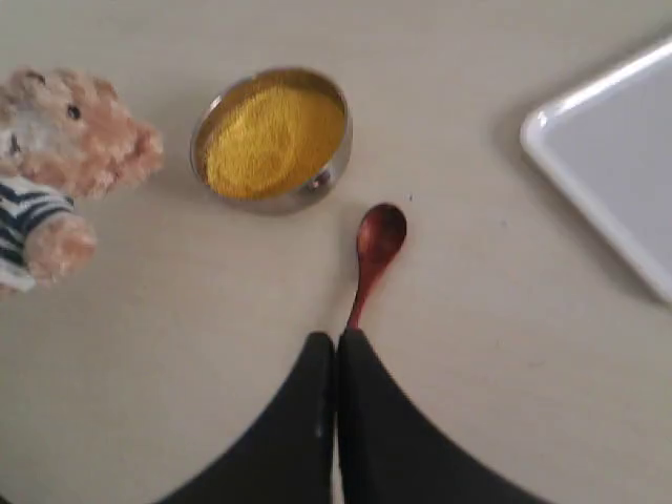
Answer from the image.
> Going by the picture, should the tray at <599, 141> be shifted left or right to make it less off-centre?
left
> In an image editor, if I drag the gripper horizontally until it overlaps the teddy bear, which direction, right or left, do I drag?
left
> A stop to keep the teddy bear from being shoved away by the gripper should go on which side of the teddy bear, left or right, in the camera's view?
left
